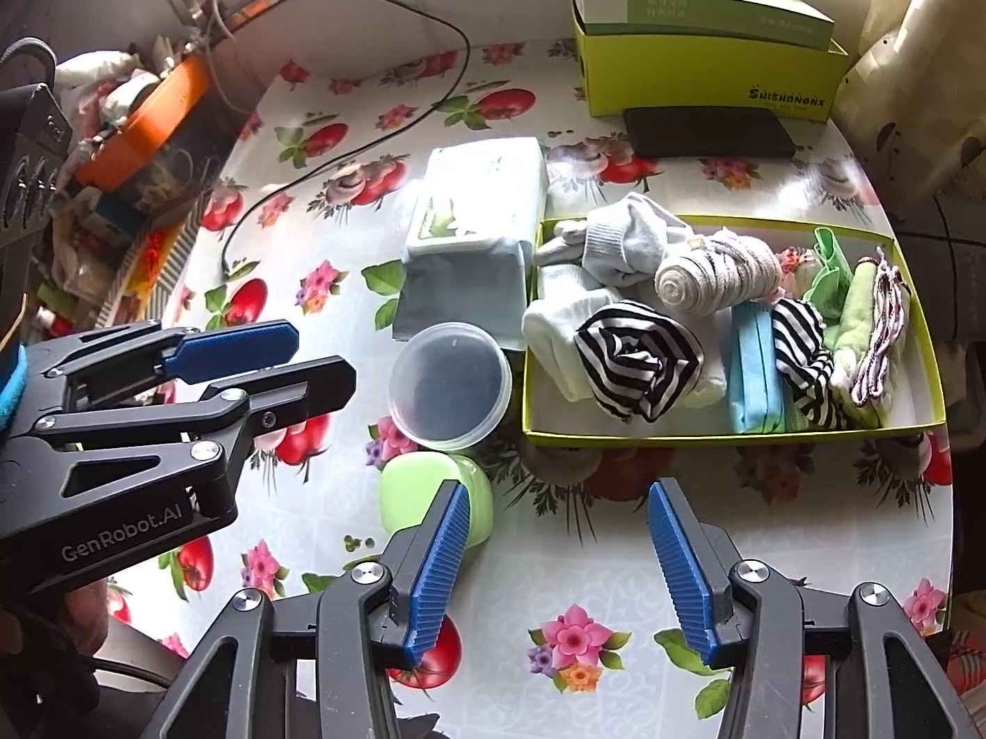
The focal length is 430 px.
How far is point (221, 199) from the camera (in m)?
0.388
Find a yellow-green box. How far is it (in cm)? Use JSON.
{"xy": [627, 69], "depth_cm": 32.2}
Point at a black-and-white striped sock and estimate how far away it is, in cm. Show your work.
Position in the image: (639, 359)
Opposite edges: (594, 314), (676, 401)
Apparent size = sqrt((676 - 594)^2 + (401 - 314)^2) = 120 px
True size ≈ 6.5 cm
Distance = focal length * true size / apparent size = 430 * 6.5 / 120 = 23.3 cm
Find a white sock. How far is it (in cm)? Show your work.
Position in the image: (570, 296)
Opposite edges: (552, 378), (582, 269)
Apparent size = sqrt((582 - 552)^2 + (378 - 269)^2) = 113 px
True size ≈ 6.8 cm
Distance = focal length * true size / apparent size = 430 * 6.8 / 113 = 25.9 cm
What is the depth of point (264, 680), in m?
0.046
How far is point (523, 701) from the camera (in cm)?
20.8
